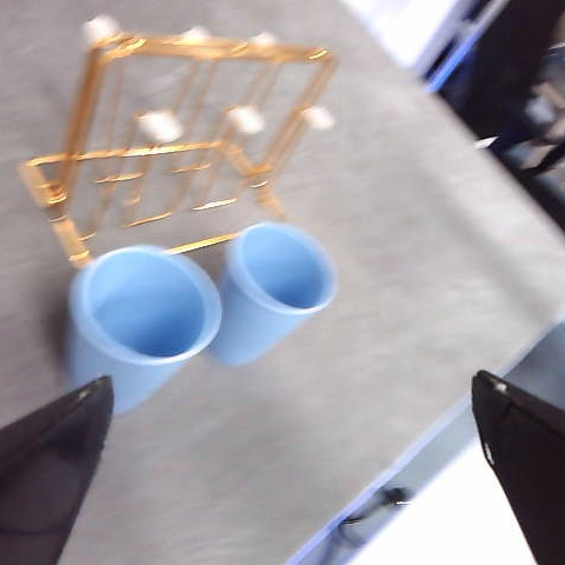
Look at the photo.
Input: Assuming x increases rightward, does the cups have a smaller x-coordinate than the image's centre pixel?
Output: Yes
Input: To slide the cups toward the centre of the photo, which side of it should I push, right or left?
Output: Left
